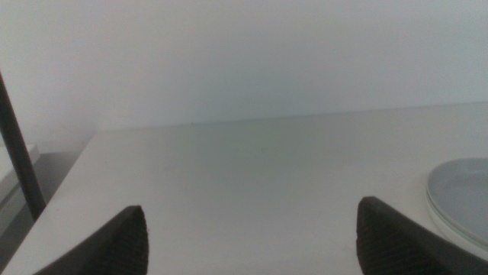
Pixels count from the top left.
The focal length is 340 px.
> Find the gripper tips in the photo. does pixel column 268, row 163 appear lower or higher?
In the photo, pixel column 268, row 163 appears higher than the gripper tips.
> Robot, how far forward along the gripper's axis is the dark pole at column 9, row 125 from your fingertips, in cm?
Something like 28.3 centimeters.
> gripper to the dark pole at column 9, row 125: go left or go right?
Pretty sure it's left.
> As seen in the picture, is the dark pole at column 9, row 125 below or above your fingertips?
The dark pole at column 9, row 125 appears above the fingertips in the picture.
